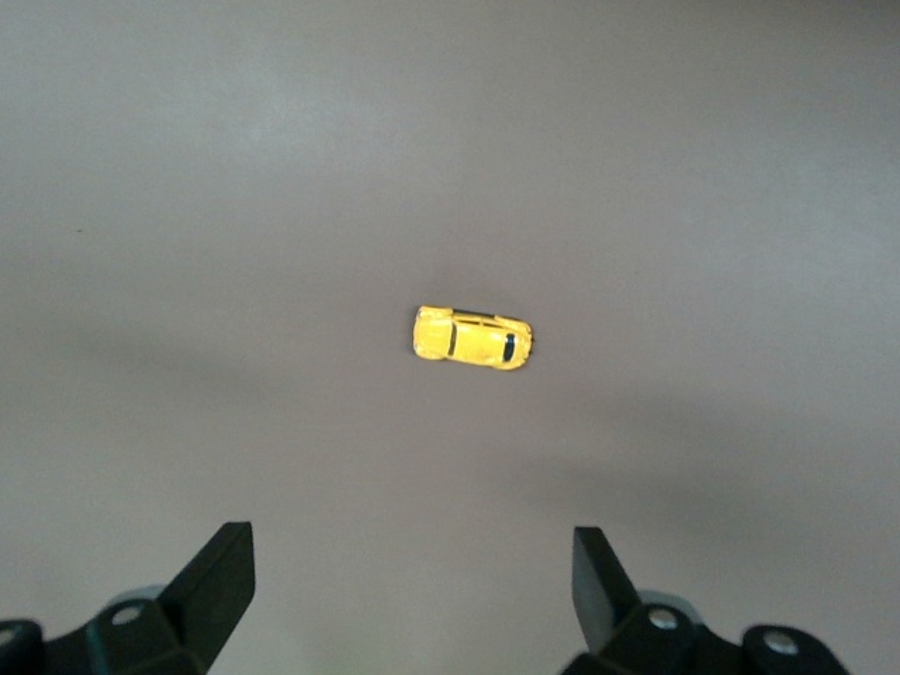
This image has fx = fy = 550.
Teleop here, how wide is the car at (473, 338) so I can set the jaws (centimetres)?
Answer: 4.3
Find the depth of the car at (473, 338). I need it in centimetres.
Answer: 46.9
